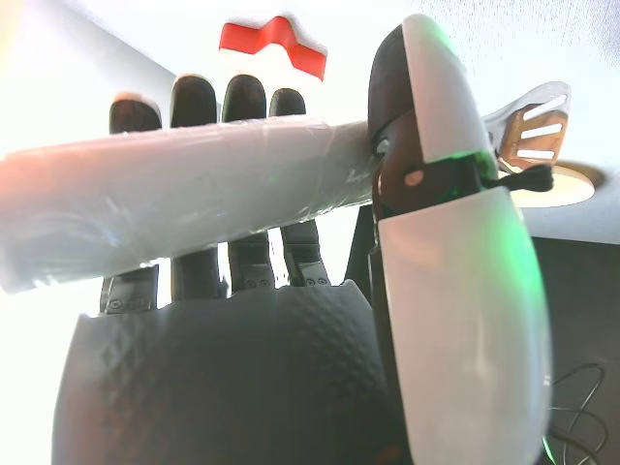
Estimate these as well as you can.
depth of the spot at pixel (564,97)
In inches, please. 7.1 inches.
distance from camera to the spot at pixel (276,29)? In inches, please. Roughly 6.2 inches from the viewpoint.
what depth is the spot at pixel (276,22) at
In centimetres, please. Close to 15.7 centimetres.
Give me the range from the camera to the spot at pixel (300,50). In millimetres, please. Maybe 174 millimetres.
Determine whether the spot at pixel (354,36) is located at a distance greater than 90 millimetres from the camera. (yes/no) Yes
